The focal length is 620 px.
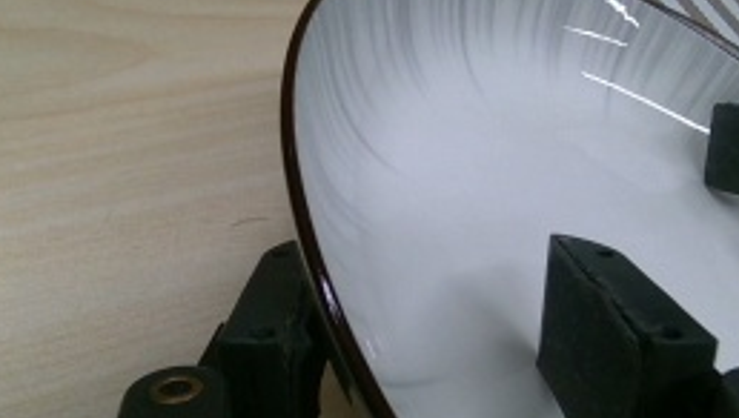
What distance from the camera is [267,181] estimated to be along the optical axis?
0.540ft

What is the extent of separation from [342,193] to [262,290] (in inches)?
1.45

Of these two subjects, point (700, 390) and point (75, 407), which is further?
point (75, 407)

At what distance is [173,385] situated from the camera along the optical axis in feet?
0.228

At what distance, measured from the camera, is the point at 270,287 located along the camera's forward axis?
0.290ft

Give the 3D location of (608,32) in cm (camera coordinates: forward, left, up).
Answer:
(19.3, -7.3, 5.4)

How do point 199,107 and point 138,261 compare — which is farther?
point 199,107

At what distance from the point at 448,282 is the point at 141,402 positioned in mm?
76

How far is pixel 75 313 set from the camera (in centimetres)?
13.0

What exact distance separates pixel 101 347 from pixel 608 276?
0.100m

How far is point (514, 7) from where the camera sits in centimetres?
17.9

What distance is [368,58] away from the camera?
0.143 meters

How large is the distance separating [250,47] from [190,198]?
0.192ft

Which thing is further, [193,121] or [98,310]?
[193,121]

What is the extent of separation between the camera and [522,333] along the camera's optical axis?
13.0 cm

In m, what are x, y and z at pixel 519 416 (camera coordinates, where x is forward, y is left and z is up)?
(0.110, -0.027, -0.038)

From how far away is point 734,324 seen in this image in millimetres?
162

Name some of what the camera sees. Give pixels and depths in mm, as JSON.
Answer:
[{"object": "plate", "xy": [522, 173], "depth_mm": 174}]
